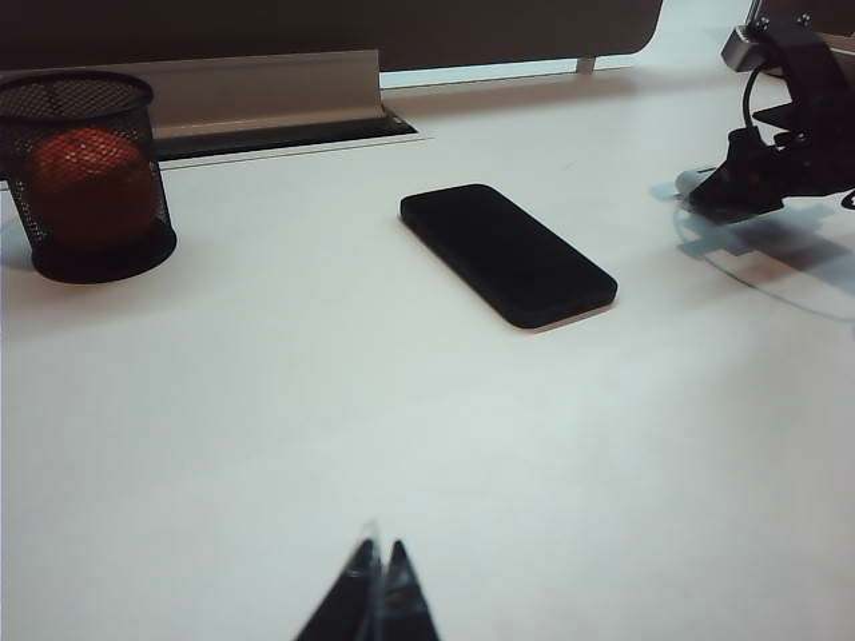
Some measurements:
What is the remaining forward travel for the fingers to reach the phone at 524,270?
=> about 11.2 in
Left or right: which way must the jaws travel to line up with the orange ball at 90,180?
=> left
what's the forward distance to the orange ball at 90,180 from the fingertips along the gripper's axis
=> about 10.2 in
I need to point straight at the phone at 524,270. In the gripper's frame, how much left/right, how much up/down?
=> right 2.4 in and down 3.0 in
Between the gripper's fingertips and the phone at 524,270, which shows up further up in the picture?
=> the phone at 524,270
